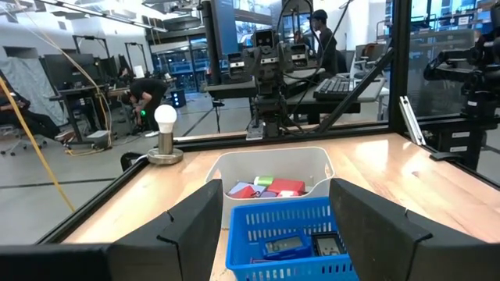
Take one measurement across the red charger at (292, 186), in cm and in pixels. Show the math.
Physical size ≈ 6.1 cm
Opposite edges: (270, 186), (305, 187)
Size in the image = √((305 - 270)² + (187 - 186)²) = 35 px
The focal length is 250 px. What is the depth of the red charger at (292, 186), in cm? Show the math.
Distance from the camera = focal length × physical size / size in the image = 250 × 6.1 / 35 = 43.6 cm
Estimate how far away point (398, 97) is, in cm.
69.9
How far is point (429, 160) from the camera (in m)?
0.534
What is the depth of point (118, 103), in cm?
435.3
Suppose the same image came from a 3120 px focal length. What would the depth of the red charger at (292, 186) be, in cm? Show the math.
Distance from the camera = focal length × physical size / size in the image = 3120 × 6.1 / 35 = 543.8 cm
